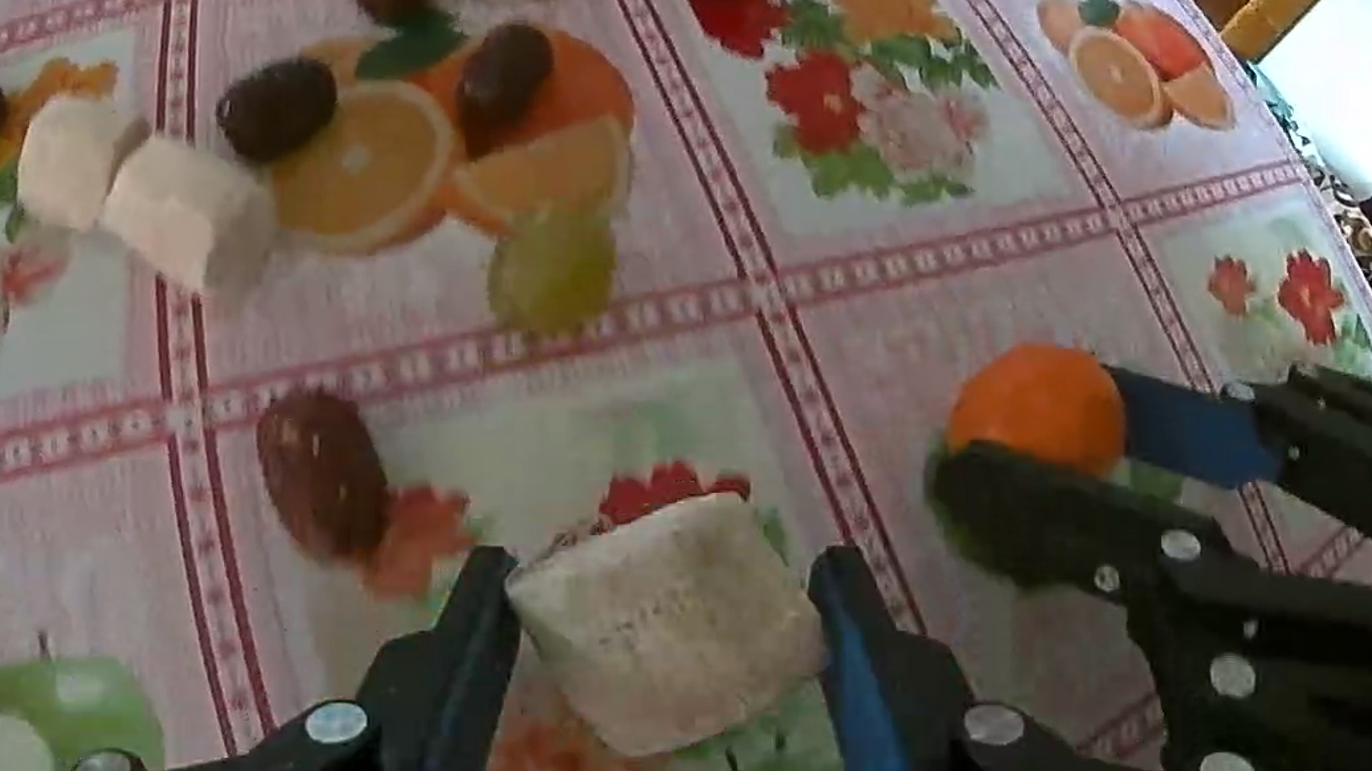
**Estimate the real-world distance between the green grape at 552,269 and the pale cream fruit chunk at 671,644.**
Estimated: 2.9 in.

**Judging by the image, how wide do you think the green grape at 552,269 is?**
0.9 in wide.

